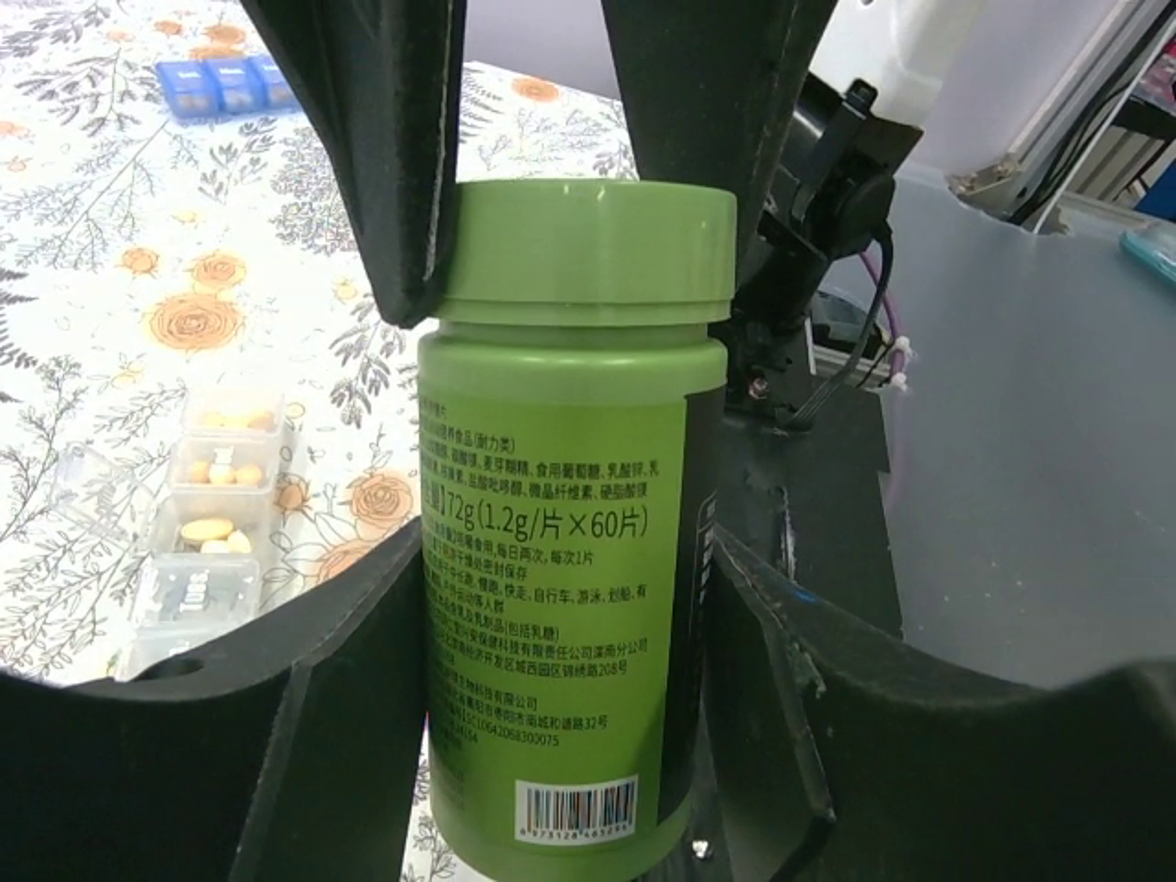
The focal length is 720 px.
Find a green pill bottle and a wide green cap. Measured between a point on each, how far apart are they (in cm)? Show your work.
Green pill bottle: at (574, 372), depth ≈ 9.2 cm
Wide green cap: at (581, 252), depth ≈ 9.0 cm
Gap across the image ≈ 1.5 cm
Depth gap = 9.2 - 9.0 = 0.2 cm
Total distance = sqrt(gap across the image^2 + depth gap^2) = sqrt(1.5^2 + 0.2^2) = 1.5 cm
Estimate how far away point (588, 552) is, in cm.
9.9
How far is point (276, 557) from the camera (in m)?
0.29
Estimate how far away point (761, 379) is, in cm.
41.3
